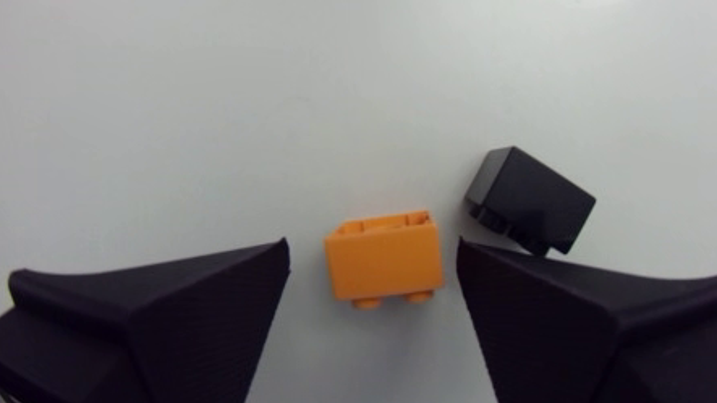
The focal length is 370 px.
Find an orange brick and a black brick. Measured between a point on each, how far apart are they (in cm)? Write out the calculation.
Orange brick: pixel (386, 261), depth: about 9.8 cm
Black brick: pixel (531, 201), depth: about 9.4 cm
Difference in the image plane: about 4.4 cm
Depth difference = 9.8 - 9.4 = 0.4 cm
Straight-line distance = sqrt(difference in the image plane^2 + depth difference^2) = sqrt(4.4^2 + 0.4^2) = 4.4 cm
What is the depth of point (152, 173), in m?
0.140
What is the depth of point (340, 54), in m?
0.134
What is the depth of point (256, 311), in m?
0.083
